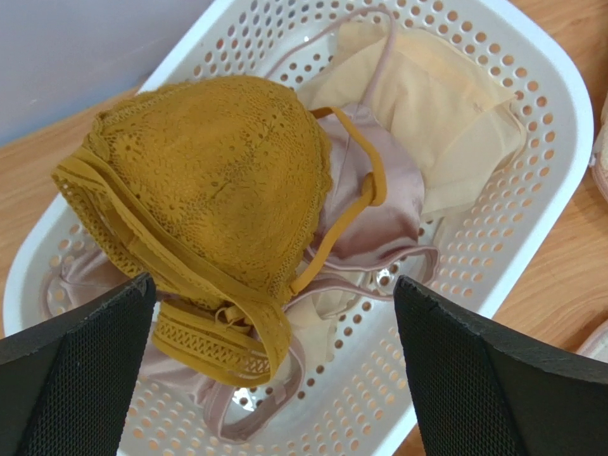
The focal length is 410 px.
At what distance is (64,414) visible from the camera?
3.22 inches

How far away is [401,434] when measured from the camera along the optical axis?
0.232 metres

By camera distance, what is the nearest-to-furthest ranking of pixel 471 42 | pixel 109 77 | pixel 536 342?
pixel 536 342 < pixel 471 42 < pixel 109 77

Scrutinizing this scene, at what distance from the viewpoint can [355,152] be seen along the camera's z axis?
268 millimetres

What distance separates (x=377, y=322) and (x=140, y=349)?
0.726 ft

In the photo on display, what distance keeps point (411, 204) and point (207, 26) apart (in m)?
0.176

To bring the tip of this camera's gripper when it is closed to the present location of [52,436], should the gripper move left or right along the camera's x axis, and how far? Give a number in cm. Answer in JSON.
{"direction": "left", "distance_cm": 3.9}

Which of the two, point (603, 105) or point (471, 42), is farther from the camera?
point (603, 105)

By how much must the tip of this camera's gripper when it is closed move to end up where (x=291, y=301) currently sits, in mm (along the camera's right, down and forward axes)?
(3, 26, 112)

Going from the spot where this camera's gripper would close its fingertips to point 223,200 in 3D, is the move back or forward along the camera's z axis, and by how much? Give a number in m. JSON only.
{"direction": "forward", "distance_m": 0.078}

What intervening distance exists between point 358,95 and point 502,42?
9.6cm

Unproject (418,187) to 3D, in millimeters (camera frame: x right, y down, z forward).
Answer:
(79, -28, 293)

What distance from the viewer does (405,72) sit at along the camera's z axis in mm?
297

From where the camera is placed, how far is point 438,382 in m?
0.110

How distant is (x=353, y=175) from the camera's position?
26.5 cm

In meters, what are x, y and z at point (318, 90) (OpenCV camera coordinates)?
(0.010, -0.101, 0.305)

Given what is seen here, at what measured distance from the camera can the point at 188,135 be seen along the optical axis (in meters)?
0.223

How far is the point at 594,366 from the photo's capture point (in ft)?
0.249

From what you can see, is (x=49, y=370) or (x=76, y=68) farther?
(x=76, y=68)

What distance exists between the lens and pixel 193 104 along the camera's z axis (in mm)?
228

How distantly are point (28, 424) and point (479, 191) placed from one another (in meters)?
0.290

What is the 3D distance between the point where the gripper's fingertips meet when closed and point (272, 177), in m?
0.098

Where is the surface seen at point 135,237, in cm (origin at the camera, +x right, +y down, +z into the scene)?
(-10.1, 0.6, 24.0)

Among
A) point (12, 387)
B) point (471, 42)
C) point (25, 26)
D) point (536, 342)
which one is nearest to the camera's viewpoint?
point (12, 387)

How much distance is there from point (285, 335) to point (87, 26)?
238 millimetres

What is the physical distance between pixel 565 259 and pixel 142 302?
0.331 meters
